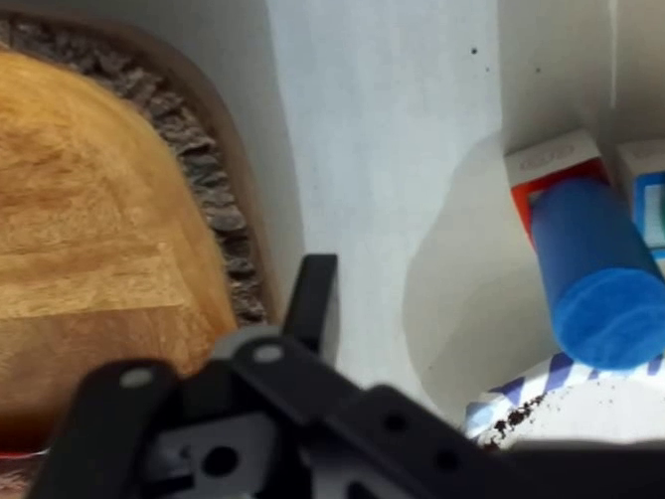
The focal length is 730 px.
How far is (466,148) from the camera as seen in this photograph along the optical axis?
0.248 meters

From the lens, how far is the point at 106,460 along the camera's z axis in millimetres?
97

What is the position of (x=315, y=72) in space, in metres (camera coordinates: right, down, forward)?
(-0.005, -0.060, 0.244)

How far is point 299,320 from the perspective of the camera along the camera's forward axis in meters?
0.132

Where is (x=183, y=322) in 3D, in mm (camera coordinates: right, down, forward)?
(-55, 27, 278)

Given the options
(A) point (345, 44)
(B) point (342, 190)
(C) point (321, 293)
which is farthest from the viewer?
(B) point (342, 190)

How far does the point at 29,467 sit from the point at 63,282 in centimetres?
7.6

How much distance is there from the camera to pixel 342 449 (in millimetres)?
91

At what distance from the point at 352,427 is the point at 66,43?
0.142 meters

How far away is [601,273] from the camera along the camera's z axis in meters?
0.165

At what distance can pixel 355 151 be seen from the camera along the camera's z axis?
0.255 m

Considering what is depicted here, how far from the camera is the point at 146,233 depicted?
0.862ft

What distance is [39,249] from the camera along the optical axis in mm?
271

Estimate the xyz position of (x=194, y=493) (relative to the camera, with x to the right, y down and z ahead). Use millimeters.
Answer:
(-21, 38, 119)

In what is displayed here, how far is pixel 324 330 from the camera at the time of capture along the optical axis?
0.133 meters

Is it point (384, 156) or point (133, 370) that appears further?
point (384, 156)

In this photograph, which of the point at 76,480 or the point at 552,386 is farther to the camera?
the point at 552,386

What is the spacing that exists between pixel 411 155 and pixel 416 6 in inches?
2.00

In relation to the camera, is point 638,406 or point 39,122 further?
point 638,406

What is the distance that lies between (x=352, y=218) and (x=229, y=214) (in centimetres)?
6.8

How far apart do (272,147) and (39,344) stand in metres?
0.119

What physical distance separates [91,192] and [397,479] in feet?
0.661

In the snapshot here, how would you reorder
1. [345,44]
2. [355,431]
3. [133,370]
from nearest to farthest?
[355,431], [133,370], [345,44]
